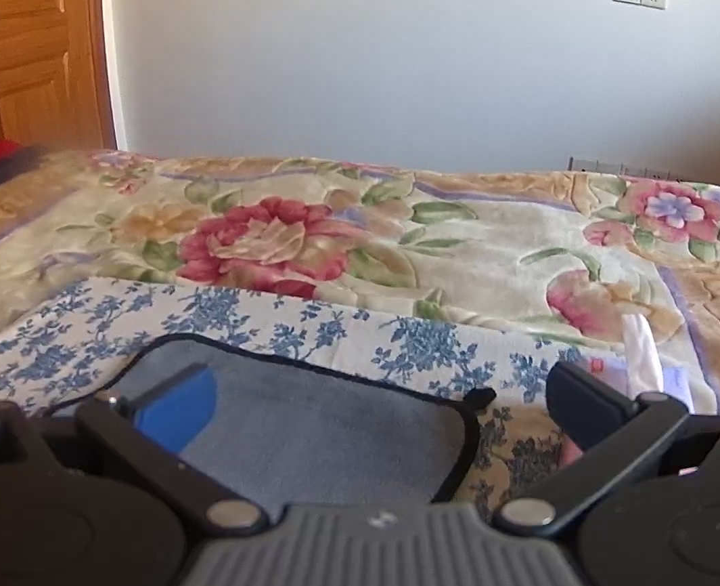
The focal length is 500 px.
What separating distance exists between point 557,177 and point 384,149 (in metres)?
0.893

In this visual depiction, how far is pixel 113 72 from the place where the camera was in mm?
1681

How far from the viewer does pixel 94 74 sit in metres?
1.603

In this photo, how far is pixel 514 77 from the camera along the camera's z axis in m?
1.343

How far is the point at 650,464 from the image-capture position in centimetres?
6.9

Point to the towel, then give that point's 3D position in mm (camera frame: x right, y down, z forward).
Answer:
(312, 427), at (-35, 97, 352)

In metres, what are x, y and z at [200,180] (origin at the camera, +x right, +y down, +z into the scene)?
(-0.293, -0.201, 0.871)

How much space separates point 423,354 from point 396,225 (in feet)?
1.008

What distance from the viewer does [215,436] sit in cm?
34.3

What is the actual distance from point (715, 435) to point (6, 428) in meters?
0.129

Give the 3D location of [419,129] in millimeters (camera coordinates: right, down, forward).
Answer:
(185, -512, 1515)

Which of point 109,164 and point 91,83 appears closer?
point 109,164

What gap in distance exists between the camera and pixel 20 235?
0.661 m

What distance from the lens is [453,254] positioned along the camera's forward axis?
0.633m

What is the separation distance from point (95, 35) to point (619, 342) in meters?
1.965

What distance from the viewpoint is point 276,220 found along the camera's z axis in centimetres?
73.1

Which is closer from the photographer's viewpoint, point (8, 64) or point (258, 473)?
point (258, 473)

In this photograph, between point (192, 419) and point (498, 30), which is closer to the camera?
point (192, 419)
